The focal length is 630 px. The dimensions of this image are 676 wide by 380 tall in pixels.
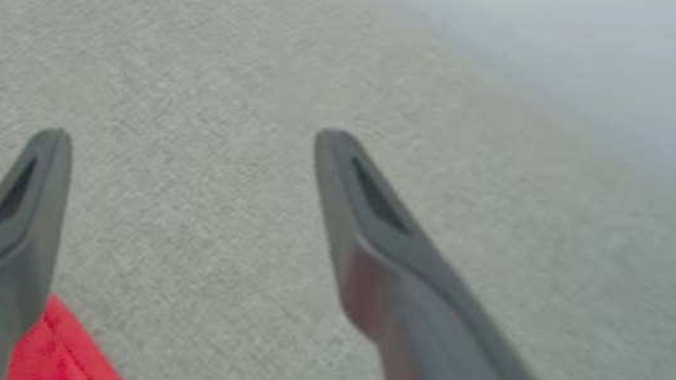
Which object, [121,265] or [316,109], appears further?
[316,109]

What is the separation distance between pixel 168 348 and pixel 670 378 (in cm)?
21.1

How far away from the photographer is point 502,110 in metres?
0.394

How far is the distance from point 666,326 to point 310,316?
0.537 ft

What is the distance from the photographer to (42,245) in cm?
8.5

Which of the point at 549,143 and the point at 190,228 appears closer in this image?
the point at 190,228

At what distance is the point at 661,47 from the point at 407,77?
0.237 metres

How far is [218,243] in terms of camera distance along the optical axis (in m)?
0.278

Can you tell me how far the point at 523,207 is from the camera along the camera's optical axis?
34.4 centimetres

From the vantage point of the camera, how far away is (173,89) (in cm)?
32.5

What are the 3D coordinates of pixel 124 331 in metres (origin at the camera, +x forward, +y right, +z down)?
(0.243, -0.084, 0.057)

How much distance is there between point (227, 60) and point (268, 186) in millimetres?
92

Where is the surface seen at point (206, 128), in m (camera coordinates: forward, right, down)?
(0.315, -0.067, -0.031)

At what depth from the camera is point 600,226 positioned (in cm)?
35.3

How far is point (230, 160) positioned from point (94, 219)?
7.4cm

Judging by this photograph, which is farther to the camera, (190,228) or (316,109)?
(316,109)

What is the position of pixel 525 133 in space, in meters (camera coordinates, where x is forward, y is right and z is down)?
(0.384, 0.103, -0.034)

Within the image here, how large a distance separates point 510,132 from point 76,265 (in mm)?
251

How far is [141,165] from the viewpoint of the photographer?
290 millimetres

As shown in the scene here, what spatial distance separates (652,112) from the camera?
21.63 inches

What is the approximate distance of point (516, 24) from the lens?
56.6 centimetres

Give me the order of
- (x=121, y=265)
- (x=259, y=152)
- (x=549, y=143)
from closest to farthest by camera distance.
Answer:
(x=121, y=265), (x=259, y=152), (x=549, y=143)

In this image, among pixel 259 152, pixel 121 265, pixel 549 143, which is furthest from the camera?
pixel 549 143
